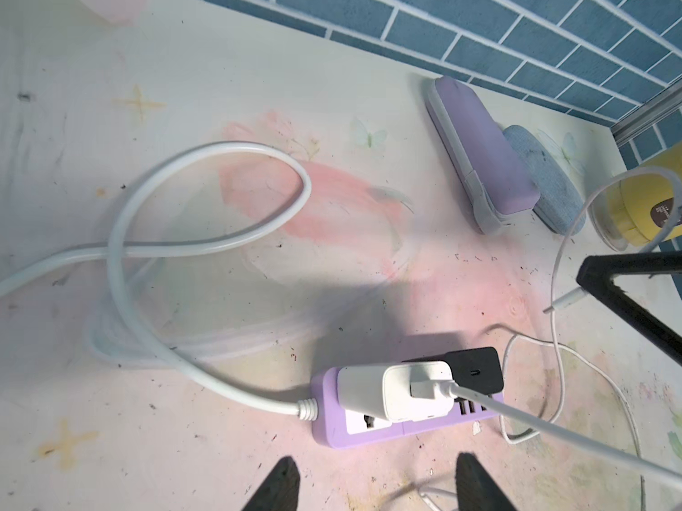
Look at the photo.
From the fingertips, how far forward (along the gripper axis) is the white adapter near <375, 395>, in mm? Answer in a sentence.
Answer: Measured along the approach axis, the fingertips are short of the white adapter near <375, 395> by 56mm.
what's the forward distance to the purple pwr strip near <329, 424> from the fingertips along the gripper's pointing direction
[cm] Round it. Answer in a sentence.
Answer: Measured along the approach axis, the fingertips are short of the purple pwr strip near <329, 424> by 7cm.
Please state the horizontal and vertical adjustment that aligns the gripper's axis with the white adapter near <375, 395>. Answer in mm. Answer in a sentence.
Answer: Aligning the claw with the white adapter near <375, 395> in the gripper's own frame takes 1mm to the left and 31mm down.
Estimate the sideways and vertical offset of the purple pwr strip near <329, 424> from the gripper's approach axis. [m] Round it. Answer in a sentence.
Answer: The sideways and vertical offset from the gripper's axis to the purple pwr strip near <329, 424> is 0.03m to the left and 0.07m down.
